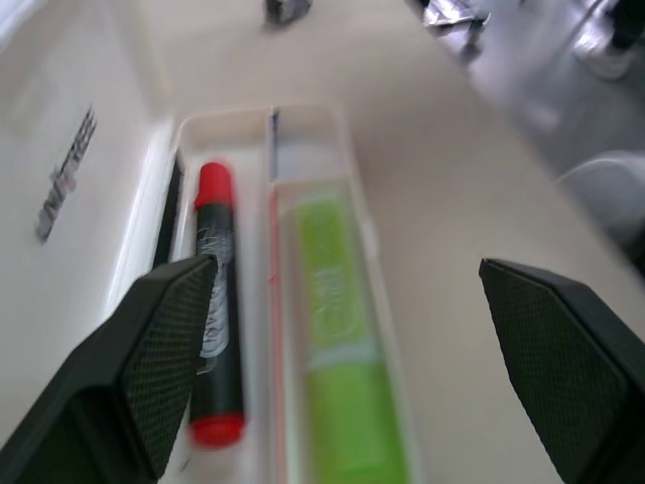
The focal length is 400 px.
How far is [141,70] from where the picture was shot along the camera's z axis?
0.175 m

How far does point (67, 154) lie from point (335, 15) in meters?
0.261

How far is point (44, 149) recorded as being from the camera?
0.354ft

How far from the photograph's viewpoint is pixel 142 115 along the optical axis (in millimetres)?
178

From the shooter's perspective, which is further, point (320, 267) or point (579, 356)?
point (320, 267)

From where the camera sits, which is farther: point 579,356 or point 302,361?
point 302,361

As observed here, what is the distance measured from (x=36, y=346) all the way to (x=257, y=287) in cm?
8.1

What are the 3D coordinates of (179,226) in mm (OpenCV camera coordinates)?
(-64, -8, 181)

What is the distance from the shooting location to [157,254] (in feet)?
0.533

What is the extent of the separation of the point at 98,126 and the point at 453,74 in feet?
0.686

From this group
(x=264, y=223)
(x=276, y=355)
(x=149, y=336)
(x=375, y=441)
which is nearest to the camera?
(x=149, y=336)

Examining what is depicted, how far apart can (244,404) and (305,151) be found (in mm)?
132

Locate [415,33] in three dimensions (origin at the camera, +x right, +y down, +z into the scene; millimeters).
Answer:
(69, -152, 285)

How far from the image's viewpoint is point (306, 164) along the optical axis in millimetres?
205

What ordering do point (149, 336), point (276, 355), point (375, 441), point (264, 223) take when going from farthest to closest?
point (264, 223) > point (276, 355) > point (375, 441) > point (149, 336)

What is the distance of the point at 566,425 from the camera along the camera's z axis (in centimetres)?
6.7

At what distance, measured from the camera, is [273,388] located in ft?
0.457

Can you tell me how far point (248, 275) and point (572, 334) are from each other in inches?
5.00

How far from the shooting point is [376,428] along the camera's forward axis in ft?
0.381

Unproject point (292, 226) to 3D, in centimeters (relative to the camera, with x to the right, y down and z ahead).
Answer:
(-1.2, -0.7, 17.3)

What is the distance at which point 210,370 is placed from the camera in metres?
0.127

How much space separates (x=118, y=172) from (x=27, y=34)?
6.1 centimetres

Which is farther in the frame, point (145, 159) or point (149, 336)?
point (145, 159)
